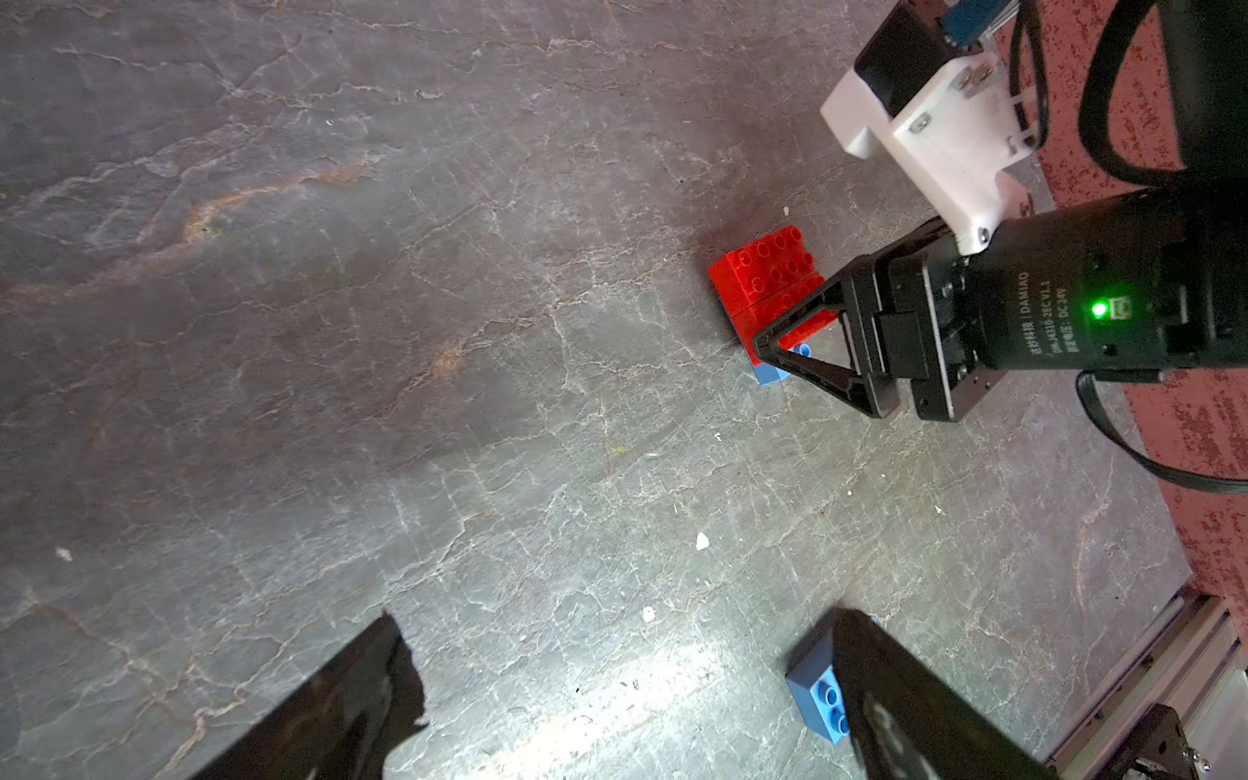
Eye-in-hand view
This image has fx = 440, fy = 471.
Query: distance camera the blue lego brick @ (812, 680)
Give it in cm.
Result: 24.7 cm
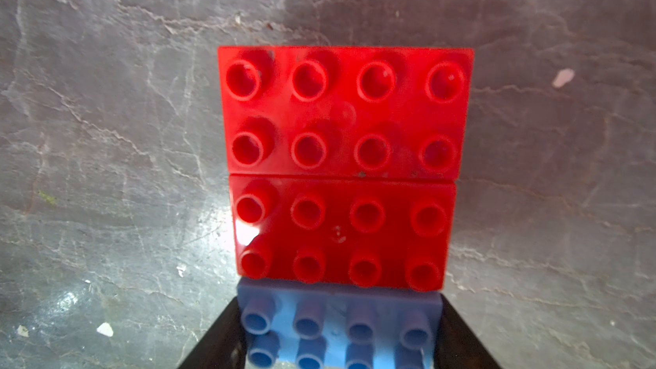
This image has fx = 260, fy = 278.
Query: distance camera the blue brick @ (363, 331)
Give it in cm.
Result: 8.4 cm
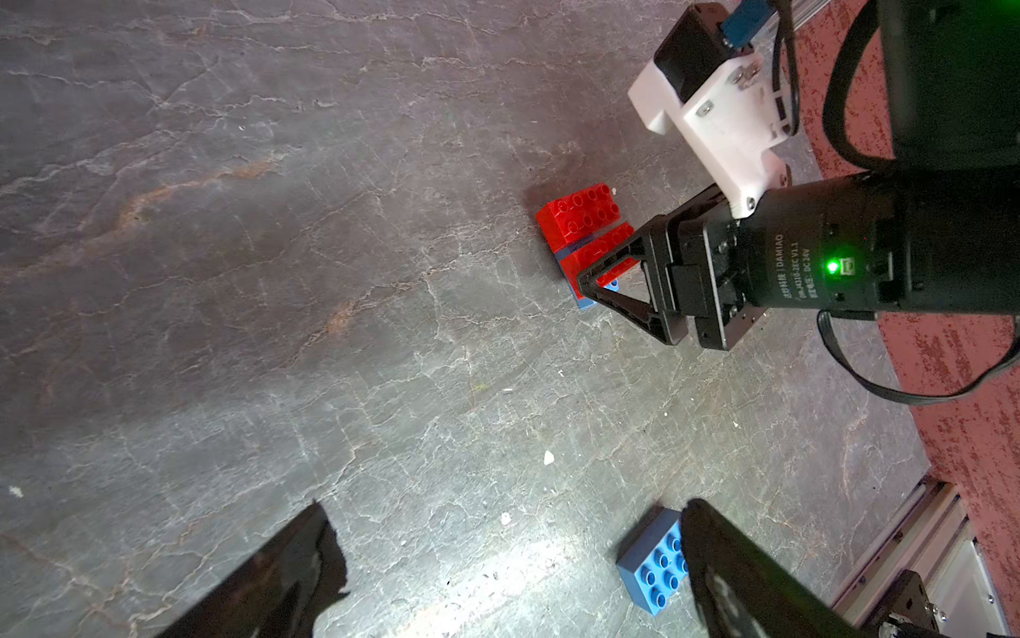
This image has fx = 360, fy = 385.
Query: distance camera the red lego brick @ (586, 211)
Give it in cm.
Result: 27.9 cm
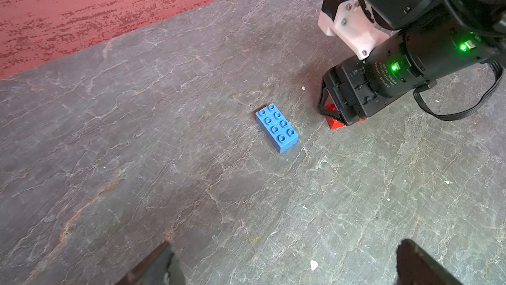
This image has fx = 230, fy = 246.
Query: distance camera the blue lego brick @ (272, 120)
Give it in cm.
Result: 32.0 cm
